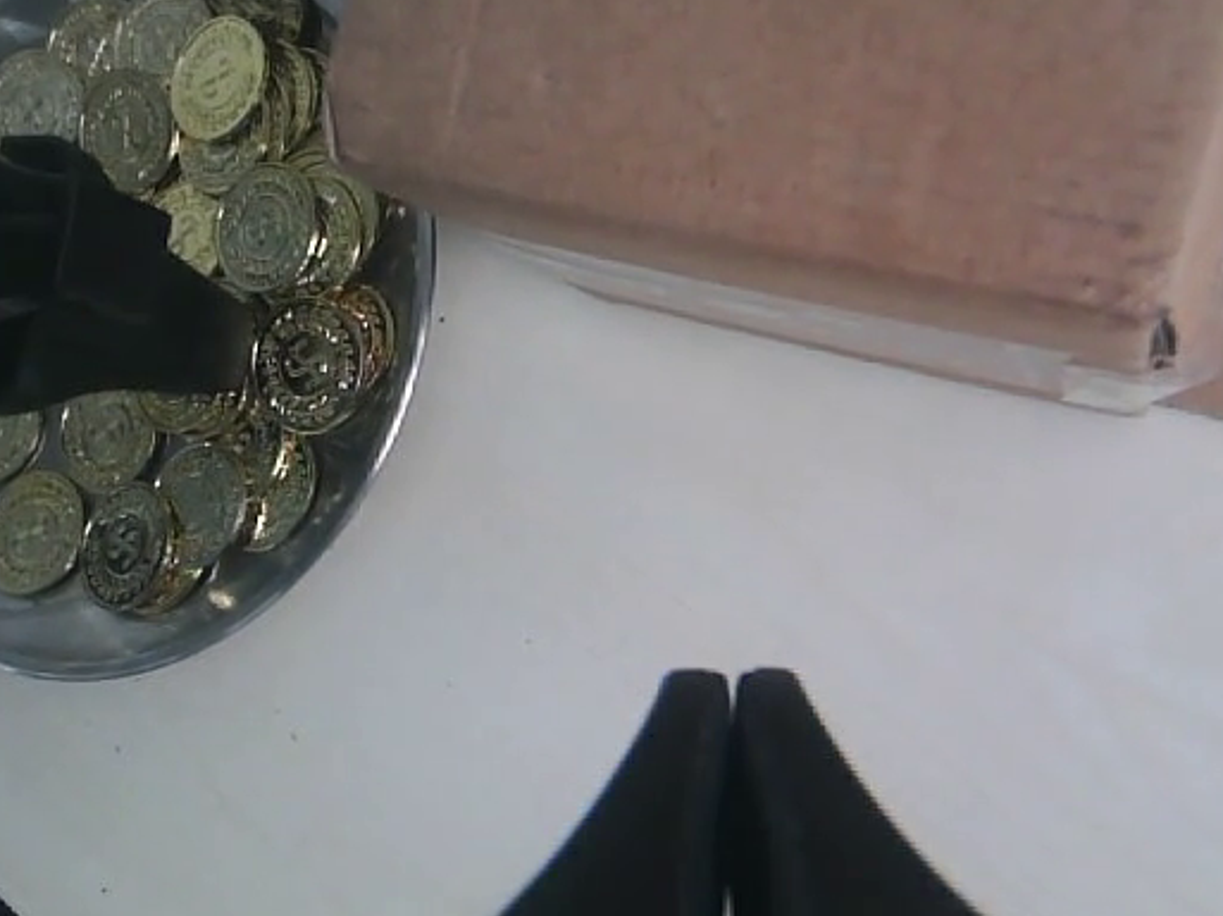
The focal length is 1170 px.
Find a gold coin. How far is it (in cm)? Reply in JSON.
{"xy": [222, 65], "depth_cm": 31.9}
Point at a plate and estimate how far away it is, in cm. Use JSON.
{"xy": [58, 633], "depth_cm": 31.2}
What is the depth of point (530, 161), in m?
0.174
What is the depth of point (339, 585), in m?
0.297
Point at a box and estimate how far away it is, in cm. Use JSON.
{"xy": [954, 141], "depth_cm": 15.3}
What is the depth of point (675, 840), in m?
0.083
